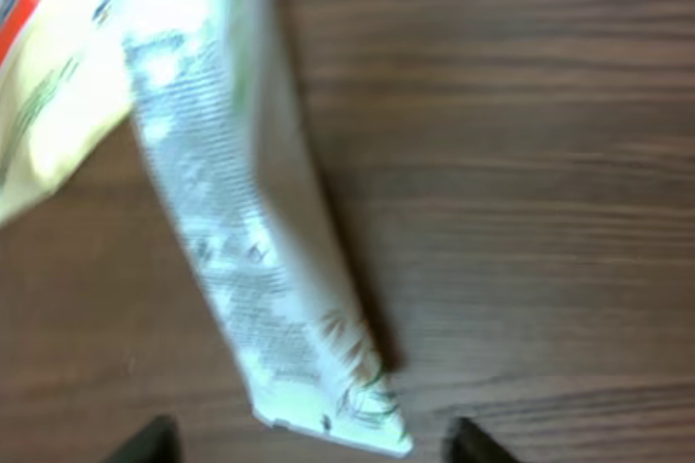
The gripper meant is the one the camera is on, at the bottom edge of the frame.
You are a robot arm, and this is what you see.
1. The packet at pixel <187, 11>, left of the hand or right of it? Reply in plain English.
With respect to the fingers, the packet at pixel <187, 11> is located on the left.
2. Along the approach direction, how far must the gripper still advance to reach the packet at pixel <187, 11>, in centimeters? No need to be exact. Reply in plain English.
The remaining forward travel before the fingers are even with the packet at pixel <187, 11> is 10 cm.
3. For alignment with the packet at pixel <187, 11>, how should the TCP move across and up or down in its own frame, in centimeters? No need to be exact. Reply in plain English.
To center the packet at pixel <187, 11> on the tool axis, the gripper moves 3 cm to the left and 6 cm up.
